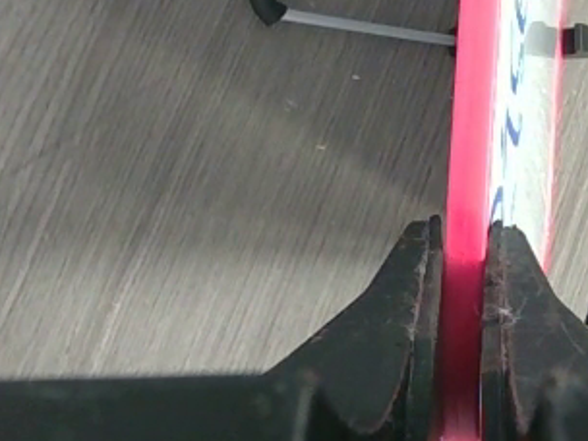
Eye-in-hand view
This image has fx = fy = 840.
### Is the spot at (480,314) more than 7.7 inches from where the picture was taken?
no

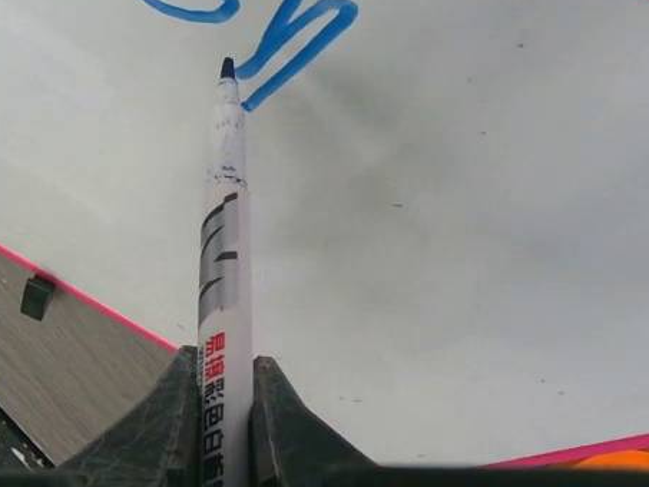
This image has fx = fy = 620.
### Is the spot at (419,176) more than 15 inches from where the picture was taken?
no

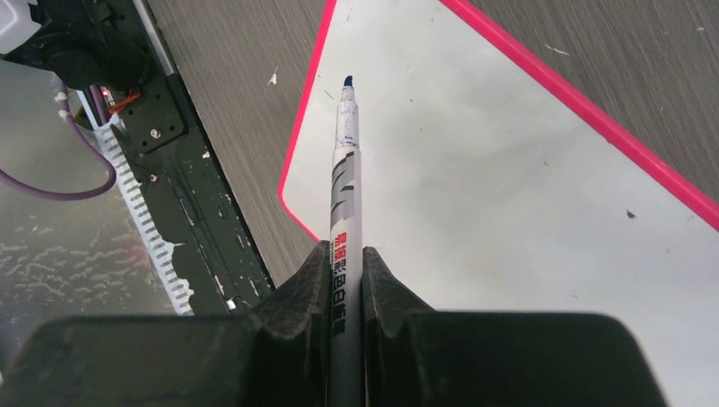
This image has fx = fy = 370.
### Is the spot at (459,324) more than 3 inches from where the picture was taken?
no

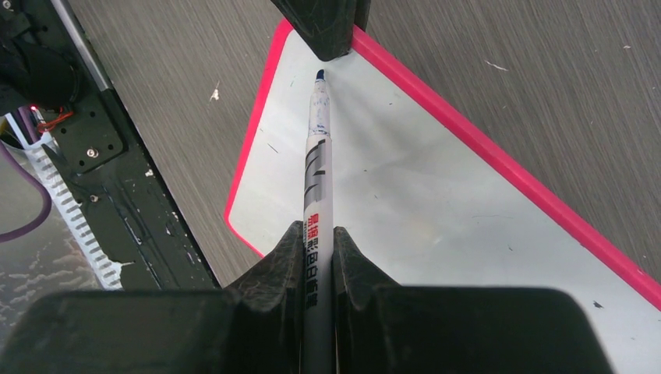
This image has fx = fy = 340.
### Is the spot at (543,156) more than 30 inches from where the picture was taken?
no

